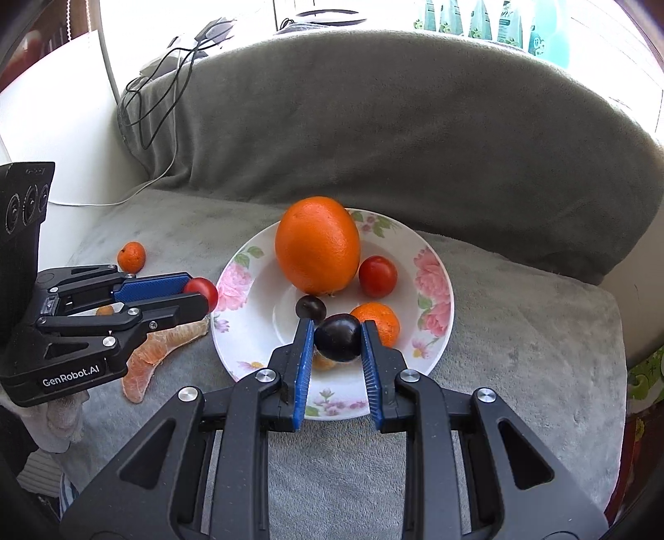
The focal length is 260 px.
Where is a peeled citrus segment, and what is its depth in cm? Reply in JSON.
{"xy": [158, 357], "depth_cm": 16.8}
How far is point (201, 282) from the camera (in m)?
0.15
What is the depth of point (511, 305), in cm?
18.6
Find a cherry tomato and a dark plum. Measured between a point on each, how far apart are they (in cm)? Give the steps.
Cherry tomato: at (378, 276), depth ≈ 18.8 cm
Dark plum: at (337, 337), depth ≈ 11.6 cm
Gap in the image plane ≈ 4.0 cm
Depth gap = 18.8 - 11.6 = 7.2 cm
Distance = sqrt(gap in the image plane^2 + depth gap^2) = sqrt(4.0^2 + 7.2^2) = 8.2 cm
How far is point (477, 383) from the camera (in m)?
0.15
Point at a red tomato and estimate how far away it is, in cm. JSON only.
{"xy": [201, 291], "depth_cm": 14.7}
